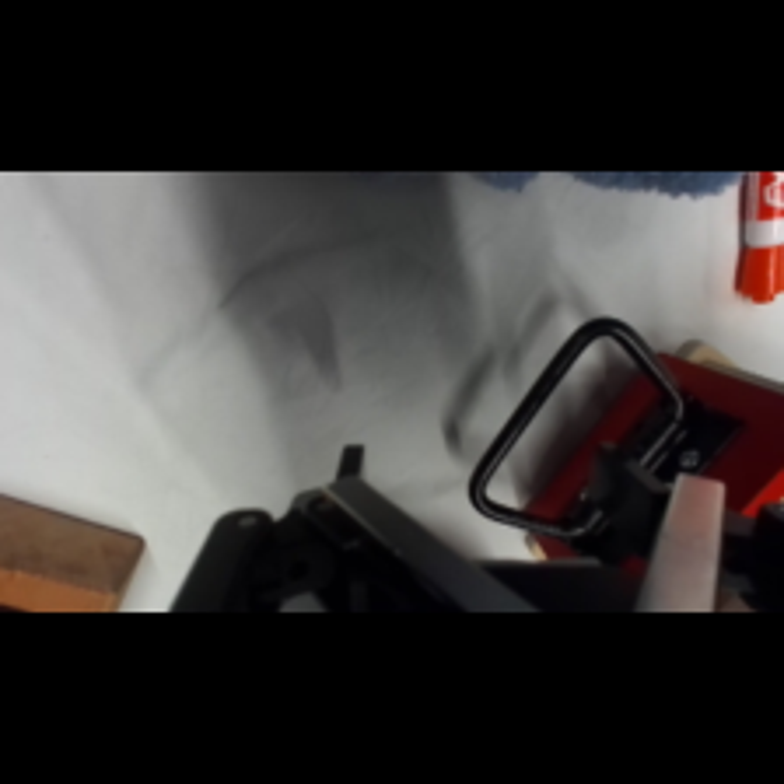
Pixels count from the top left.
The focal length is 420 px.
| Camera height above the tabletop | 208 millimetres |
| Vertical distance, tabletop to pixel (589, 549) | 55 millimetres |
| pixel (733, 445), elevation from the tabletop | 76 millimetres |
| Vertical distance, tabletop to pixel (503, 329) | 0 millimetres |
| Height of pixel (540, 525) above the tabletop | 50 millimetres |
